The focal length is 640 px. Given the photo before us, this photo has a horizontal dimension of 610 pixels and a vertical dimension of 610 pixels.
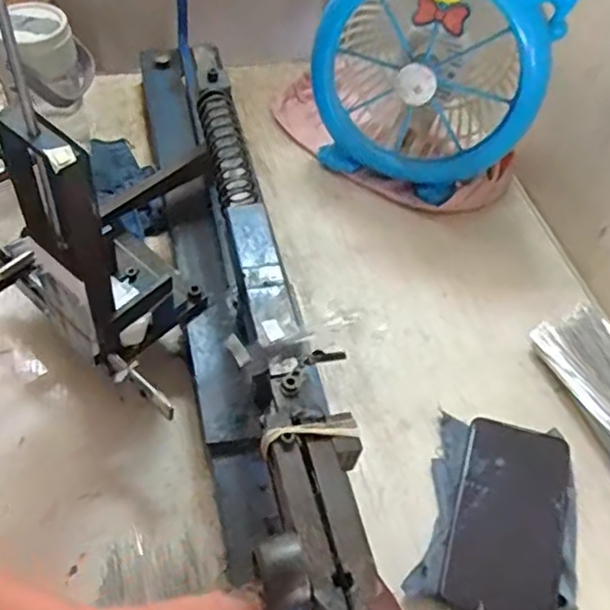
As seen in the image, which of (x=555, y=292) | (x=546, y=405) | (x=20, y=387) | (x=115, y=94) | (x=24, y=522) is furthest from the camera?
(x=115, y=94)

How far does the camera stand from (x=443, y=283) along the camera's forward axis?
67.3cm

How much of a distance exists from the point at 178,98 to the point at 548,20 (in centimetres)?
37.9

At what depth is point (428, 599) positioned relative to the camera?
1.557 ft

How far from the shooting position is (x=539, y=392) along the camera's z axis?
0.607 meters

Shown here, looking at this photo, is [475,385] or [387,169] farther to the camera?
[387,169]

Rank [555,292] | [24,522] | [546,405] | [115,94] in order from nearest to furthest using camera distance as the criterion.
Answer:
1. [24,522]
2. [546,405]
3. [555,292]
4. [115,94]

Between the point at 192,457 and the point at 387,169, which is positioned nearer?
the point at 192,457

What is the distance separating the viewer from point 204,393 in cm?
51.0

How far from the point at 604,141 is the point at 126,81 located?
56.7 centimetres

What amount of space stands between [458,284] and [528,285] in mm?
74

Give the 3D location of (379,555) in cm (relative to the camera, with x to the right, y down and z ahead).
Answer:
(5.5, 19.1, 49.6)

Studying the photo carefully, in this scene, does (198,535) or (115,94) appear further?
(115,94)

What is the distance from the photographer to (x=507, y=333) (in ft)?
2.117

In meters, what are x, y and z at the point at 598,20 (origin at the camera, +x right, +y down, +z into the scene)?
(0.280, -0.274, 0.664)

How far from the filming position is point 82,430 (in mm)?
524

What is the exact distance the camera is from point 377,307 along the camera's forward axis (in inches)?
25.61

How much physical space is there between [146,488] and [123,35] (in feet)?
3.180

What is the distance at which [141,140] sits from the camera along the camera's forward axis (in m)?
0.768

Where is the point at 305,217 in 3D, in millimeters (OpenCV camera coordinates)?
(-1, -96, 717)

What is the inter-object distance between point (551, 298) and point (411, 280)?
0.141 m

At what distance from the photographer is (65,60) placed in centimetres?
65.9

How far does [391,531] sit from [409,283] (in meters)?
0.256
